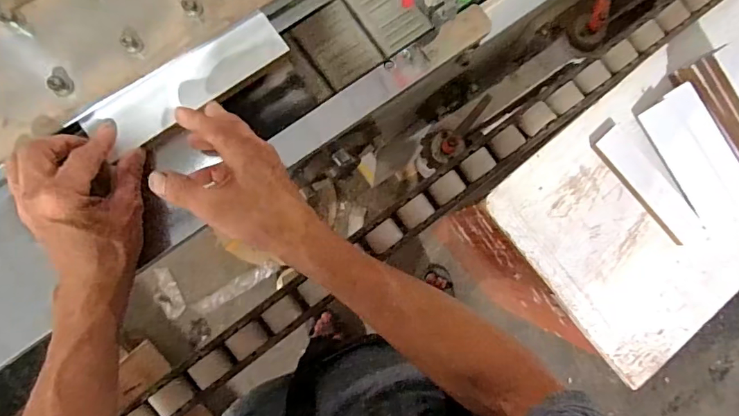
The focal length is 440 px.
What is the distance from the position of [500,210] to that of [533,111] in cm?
17.0

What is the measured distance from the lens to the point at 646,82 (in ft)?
2.027

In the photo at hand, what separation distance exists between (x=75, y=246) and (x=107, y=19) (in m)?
0.206

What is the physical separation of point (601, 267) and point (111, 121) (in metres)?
0.603

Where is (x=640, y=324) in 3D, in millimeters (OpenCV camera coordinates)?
(389, 166, 590)

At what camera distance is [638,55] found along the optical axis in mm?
472

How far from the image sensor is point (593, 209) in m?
0.599

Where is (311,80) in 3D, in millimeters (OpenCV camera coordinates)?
(-54, -124, 449)

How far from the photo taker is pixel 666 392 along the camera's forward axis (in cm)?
136.1

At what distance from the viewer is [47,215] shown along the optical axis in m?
0.364

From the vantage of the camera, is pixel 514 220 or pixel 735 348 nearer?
pixel 514 220

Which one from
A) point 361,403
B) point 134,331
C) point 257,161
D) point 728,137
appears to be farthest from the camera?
point 134,331

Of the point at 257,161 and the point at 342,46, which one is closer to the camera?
the point at 257,161

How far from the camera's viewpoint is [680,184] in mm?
595

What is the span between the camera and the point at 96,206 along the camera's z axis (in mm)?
379

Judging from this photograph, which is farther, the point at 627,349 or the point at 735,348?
the point at 735,348

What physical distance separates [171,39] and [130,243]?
0.189 meters

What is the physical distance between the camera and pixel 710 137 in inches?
22.78

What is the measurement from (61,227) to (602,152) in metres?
0.614

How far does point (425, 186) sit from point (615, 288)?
351 mm

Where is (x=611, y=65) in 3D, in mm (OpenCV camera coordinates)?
(270, -159, 472)

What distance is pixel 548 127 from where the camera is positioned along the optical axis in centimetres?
46.0

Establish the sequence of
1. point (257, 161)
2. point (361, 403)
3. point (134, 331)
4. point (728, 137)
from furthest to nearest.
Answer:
point (134, 331), point (728, 137), point (361, 403), point (257, 161)
